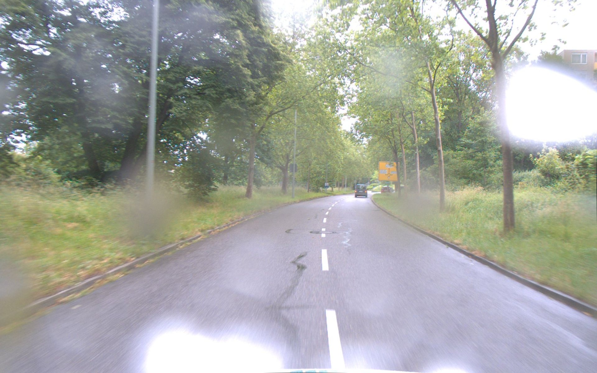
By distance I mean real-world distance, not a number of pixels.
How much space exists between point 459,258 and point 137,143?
17849 mm

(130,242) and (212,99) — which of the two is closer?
(130,242)

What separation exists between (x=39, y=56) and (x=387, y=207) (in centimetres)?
2147

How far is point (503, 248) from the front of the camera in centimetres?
1110

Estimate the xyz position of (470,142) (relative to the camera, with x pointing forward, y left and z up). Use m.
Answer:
(37.15, -12.40, 2.89)

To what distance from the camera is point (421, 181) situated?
130 feet

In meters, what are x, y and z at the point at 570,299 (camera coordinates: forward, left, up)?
(7.43, -3.95, -1.64)

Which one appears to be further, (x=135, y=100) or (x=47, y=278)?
(x=135, y=100)

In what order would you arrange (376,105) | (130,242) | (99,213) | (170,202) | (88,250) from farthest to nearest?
(376,105) > (170,202) > (99,213) > (130,242) > (88,250)

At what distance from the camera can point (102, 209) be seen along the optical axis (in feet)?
49.6

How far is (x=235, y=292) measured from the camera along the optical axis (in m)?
6.96

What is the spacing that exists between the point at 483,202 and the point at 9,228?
61.7 feet

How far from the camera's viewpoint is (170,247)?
11324 millimetres

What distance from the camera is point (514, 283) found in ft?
28.0

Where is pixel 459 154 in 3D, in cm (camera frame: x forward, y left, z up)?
(3946, -1226, 213)

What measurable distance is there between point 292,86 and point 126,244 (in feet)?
80.3

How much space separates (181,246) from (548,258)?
25.7 feet

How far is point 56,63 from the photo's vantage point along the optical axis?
19.1 m

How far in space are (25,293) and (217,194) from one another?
987 inches

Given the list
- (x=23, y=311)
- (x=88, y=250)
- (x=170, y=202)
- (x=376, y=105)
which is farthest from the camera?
(x=376, y=105)

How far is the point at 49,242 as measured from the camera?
10.1 metres

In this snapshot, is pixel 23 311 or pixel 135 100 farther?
pixel 135 100

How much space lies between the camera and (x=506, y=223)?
14.5 m
